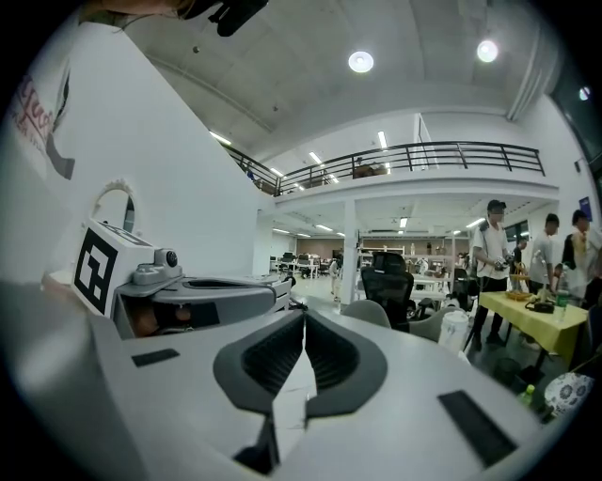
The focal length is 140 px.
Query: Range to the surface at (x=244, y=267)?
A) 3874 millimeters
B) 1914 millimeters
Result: B
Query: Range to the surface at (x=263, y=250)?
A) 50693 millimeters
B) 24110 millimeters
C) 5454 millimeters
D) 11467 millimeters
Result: C
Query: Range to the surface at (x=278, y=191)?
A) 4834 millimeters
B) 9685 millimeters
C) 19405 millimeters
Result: A
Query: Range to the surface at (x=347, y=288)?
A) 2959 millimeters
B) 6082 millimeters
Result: A
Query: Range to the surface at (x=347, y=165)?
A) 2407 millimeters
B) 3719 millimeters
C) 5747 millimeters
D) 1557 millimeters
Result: B
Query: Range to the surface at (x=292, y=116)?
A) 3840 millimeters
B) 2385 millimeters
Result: A
